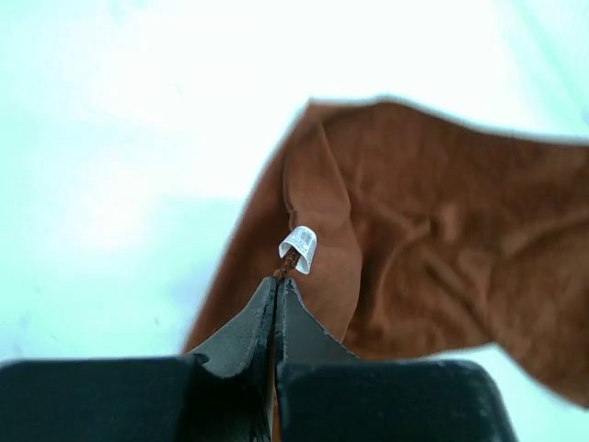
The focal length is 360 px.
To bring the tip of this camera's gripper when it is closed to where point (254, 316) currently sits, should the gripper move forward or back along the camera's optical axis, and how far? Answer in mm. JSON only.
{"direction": "back", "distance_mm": 48}

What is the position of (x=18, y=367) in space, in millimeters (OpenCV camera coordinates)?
(-26, 13, 33)

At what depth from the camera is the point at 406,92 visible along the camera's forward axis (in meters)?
0.370

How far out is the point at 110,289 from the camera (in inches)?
11.16

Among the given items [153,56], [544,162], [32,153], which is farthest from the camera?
[544,162]

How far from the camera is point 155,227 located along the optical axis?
0.298 metres

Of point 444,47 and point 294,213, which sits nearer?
point 294,213

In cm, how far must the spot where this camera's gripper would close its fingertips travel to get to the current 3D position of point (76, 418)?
11.9

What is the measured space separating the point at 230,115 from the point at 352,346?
0.234 meters

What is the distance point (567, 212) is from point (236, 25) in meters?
0.389

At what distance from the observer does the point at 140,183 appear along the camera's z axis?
300 millimetres

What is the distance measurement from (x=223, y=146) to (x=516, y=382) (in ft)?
1.191

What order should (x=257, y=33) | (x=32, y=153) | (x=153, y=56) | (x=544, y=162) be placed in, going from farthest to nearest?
(x=544, y=162) → (x=257, y=33) → (x=153, y=56) → (x=32, y=153)

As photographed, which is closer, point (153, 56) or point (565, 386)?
point (153, 56)

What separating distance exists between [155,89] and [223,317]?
0.206 m

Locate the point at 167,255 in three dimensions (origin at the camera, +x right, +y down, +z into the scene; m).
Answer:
(-0.110, 0.026, 0.297)

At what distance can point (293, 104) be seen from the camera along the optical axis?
34.0 cm

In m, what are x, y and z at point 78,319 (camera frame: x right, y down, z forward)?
(-0.172, 0.074, 0.275)

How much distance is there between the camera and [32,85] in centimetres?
29.2

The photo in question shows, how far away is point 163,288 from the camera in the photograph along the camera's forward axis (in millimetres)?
292

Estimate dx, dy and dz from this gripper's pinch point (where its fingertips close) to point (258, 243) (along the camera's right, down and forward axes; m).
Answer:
(-0.028, -0.008, 0.162)

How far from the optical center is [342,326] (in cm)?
30.1

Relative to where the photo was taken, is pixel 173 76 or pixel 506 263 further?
pixel 506 263

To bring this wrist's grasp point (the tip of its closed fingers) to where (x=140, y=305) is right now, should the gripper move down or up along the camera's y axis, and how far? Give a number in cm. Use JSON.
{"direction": "down", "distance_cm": 4.1}

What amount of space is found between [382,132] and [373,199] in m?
0.072

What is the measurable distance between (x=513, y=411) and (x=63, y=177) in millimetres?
336

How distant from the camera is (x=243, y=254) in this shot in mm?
305
